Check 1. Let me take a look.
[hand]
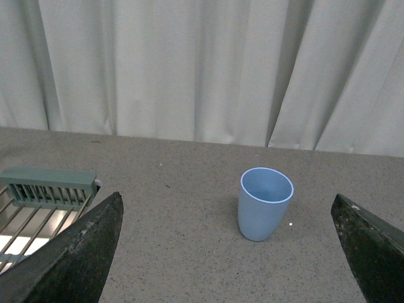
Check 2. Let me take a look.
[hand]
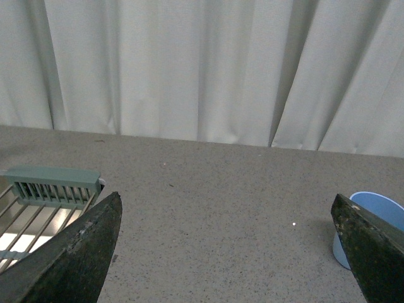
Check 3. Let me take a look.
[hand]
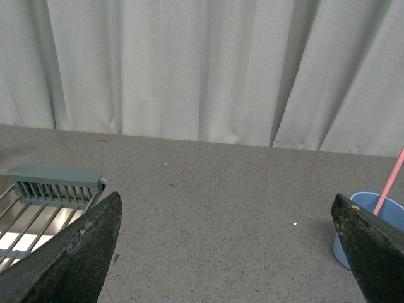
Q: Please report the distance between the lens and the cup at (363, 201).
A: approximately 37.2 centimeters
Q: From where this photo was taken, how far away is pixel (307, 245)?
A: approximately 41.5 centimeters
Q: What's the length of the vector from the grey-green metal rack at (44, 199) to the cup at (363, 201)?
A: approximately 57.0 centimeters
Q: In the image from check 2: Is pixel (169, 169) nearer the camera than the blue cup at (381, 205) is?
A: no
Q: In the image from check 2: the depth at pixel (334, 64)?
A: approximately 53.5 centimeters
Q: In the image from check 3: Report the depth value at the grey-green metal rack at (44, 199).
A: approximately 50.0 centimeters
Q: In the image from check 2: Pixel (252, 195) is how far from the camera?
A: approximately 50.3 centimeters
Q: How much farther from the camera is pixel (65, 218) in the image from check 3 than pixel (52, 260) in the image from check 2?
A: 40.4 centimeters
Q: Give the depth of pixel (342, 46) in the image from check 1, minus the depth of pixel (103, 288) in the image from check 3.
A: 18.1 centimeters
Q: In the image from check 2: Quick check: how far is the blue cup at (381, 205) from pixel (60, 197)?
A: approximately 55.8 centimeters
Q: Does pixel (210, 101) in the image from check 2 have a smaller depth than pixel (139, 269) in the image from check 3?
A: no
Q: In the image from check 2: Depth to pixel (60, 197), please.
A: approximately 49.5 centimeters
